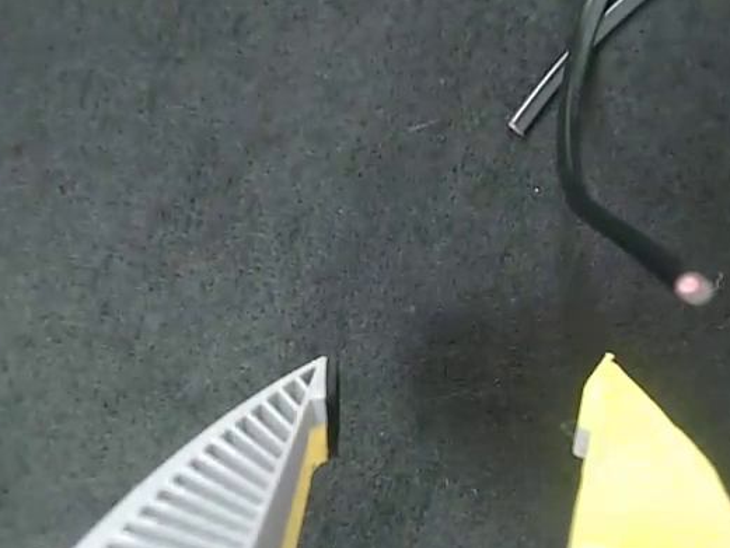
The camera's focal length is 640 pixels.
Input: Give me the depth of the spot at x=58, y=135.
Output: Approx. 6.2 inches.
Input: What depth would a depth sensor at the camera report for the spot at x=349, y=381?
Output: Approx. 6.1 inches.
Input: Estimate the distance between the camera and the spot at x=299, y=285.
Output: Approx. 6.1 inches.
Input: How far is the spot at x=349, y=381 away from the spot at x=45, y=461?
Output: Approx. 3.1 inches.
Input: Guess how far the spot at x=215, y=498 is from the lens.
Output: Approx. 3.5 inches.
